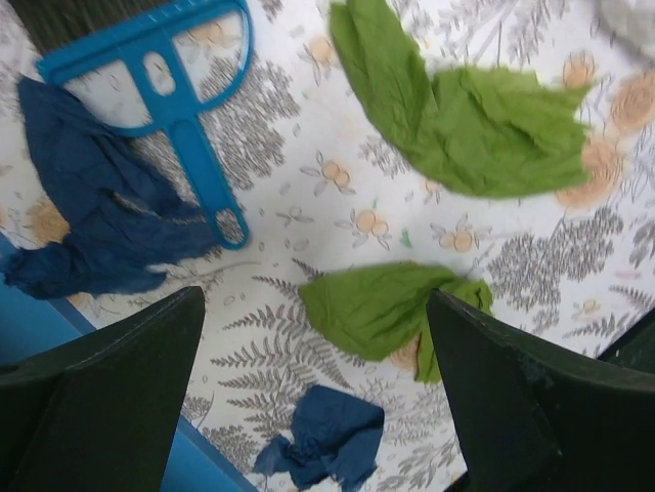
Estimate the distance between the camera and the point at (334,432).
292 mm.
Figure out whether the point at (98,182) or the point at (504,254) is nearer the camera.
The point at (98,182).
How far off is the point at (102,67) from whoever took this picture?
201 mm.
